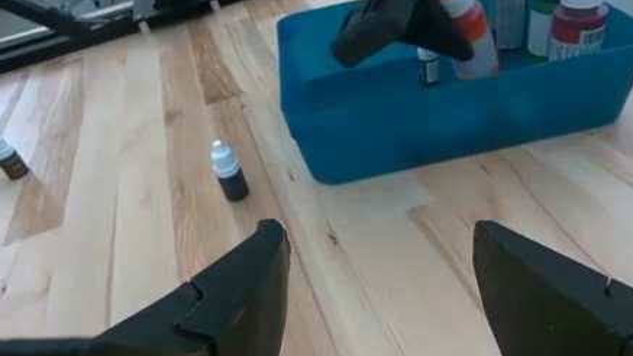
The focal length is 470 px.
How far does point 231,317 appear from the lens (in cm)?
6.7

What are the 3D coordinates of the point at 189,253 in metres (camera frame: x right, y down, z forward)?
(-0.087, 0.052, 0.329)

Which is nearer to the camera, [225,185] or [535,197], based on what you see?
[535,197]

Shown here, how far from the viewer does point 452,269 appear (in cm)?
27.3

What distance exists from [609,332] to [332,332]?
21.2 centimetres

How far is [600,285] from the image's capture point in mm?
71

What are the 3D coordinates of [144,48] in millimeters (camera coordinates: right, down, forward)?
(-236, -178, 645)

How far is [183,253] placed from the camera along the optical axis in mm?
330

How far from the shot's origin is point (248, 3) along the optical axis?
2.313 ft

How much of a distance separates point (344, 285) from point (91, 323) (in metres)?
0.159

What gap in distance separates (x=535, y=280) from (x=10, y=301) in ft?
1.169

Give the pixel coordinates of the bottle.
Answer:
(461, 25)

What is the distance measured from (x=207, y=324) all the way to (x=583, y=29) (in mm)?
338

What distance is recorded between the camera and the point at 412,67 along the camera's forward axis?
452 mm

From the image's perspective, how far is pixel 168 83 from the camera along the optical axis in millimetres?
543

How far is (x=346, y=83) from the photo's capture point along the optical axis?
0.453 metres

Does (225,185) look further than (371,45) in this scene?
Yes

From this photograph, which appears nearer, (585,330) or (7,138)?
(585,330)
